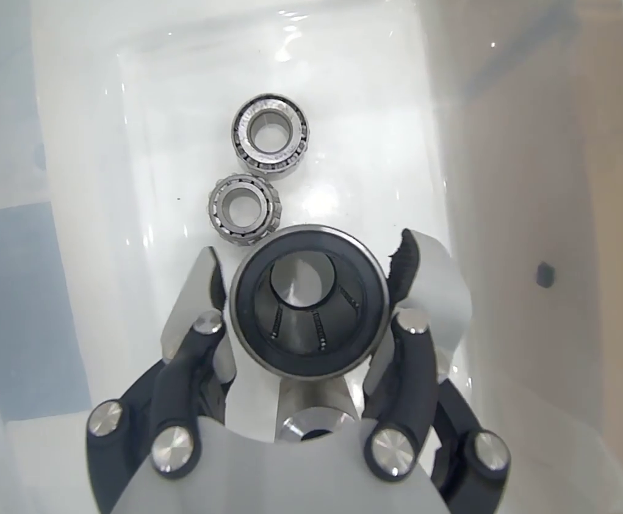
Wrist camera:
1. The point at 466,341 to the point at 237,198, how far?
(A) 14.8 centimeters
(B) 10.0 centimeters
A
2. What's the distance from my viewpoint to the point at 72,503?
(A) 25.5 centimeters
(B) 17.1 centimeters
(C) 11.5 centimeters
(D) 7.7 centimeters
B
3. Estimate the camera's range to the point at 38,19.
(A) 12.2 centimeters
(B) 37.6 centimeters
(C) 21.4 centimeters
(D) 7.0 centimeters
A
4. Distance, the point at 253,54 to the point at 38,19?
(A) 21.9 centimeters
(B) 10.9 centimeters
(C) 44.0 centimeters
B
5. Is the distance from the camera to the point at 575,422 greater than the distance to the point at 253,54?
(A) No
(B) Yes
A
6. What's the distance from my viewpoint to the point at 466,341?
(A) 16.5 centimeters
(B) 7.8 centimeters
(C) 34.8 centimeters
(D) 3.7 centimeters
A
7. Estimate depth: the point at 237,198.
(A) 27.1 centimeters
(B) 14.8 centimeters
B
8. What depth would a depth sensor at the camera report for the point at 570,334?
(A) 15.6 centimeters
(B) 10.3 centimeters
(C) 23.6 centimeters
B
